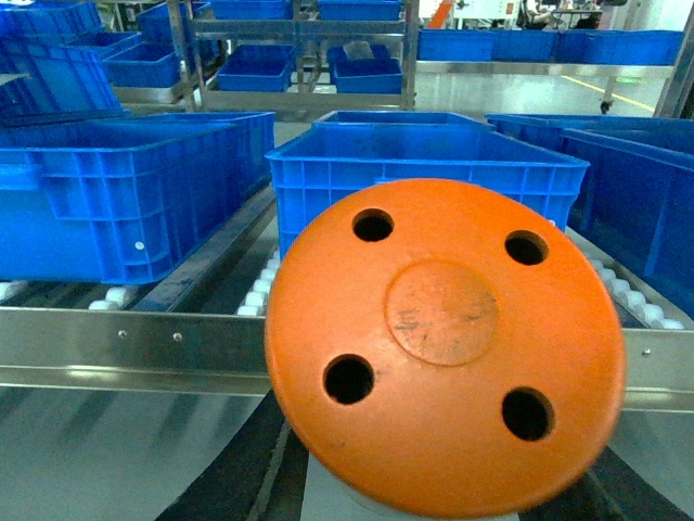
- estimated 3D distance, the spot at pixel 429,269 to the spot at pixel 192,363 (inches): 17.0
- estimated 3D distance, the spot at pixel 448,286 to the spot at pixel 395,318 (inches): 0.4
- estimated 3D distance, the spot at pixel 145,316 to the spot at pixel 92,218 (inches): 5.6
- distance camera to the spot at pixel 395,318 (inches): 3.1
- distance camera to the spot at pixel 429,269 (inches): 3.1
